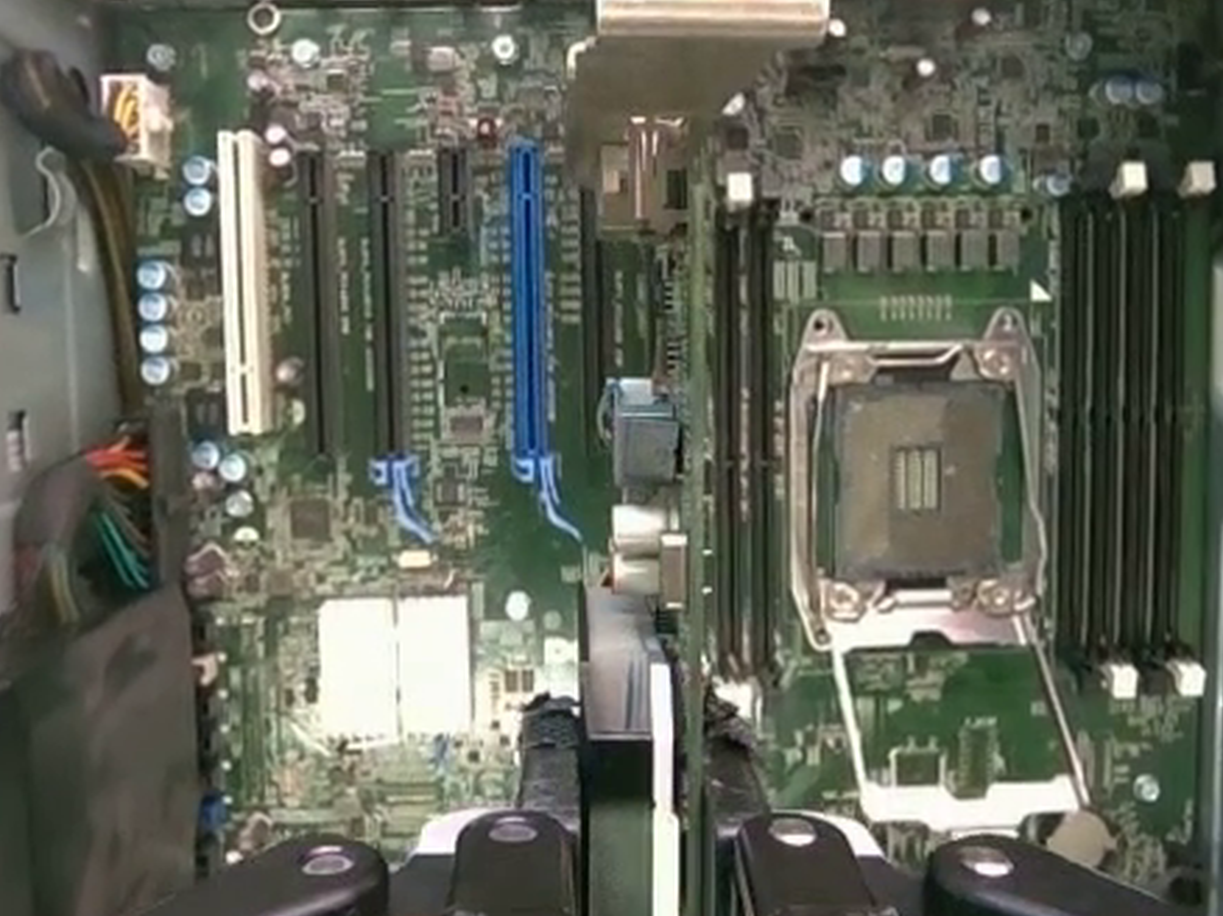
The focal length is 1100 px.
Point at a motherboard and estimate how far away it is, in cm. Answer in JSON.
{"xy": [897, 336], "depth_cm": 32.9}
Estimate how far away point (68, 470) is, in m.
0.272
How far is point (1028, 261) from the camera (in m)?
0.329
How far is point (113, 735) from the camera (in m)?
0.254
